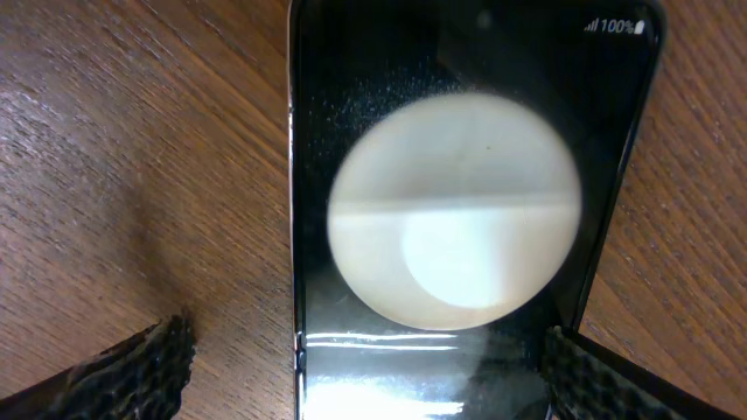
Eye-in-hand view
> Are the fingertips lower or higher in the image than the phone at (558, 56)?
Lower
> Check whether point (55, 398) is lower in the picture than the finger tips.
Yes
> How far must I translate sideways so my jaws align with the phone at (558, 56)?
Right: 1.5 inches
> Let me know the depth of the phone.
3.1 inches
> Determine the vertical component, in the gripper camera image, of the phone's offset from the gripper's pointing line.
Up: 2.6 inches
